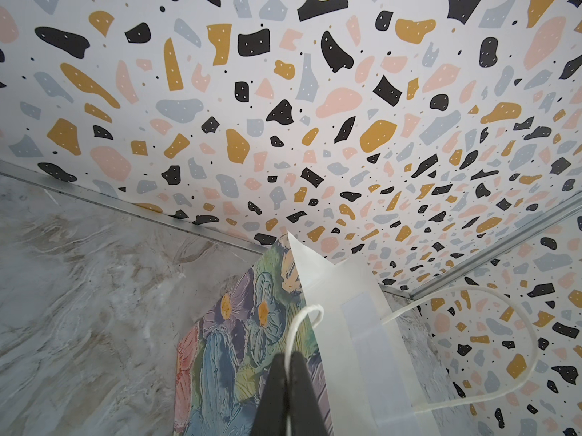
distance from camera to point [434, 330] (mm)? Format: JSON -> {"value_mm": 858}
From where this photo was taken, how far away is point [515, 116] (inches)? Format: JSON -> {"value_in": 19.2}
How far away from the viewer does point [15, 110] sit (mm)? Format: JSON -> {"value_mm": 330}
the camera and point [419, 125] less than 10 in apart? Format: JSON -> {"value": false}
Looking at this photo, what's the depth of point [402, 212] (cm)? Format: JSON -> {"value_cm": 62.1}
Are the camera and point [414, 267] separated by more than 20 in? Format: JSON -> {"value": true}
